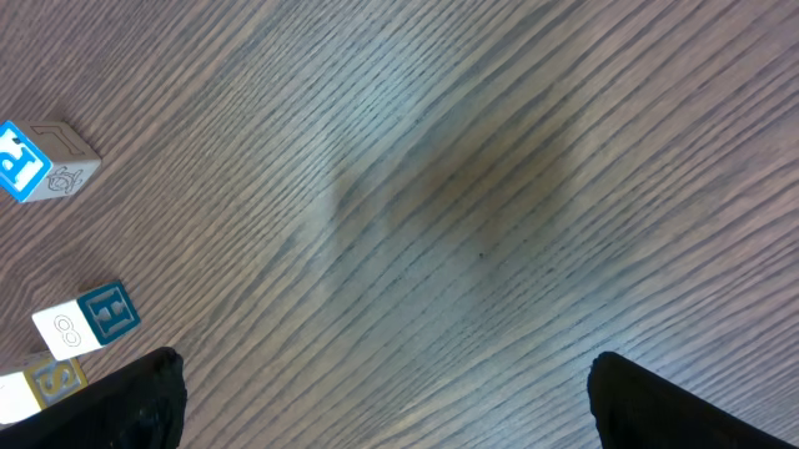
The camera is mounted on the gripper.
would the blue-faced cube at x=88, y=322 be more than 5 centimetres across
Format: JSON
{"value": false}

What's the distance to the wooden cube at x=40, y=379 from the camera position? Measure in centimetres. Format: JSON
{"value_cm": 23.9}

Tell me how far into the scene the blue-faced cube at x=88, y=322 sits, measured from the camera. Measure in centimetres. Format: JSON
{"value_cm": 22.0}

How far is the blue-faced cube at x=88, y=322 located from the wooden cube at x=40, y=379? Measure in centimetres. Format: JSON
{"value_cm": 6.0}

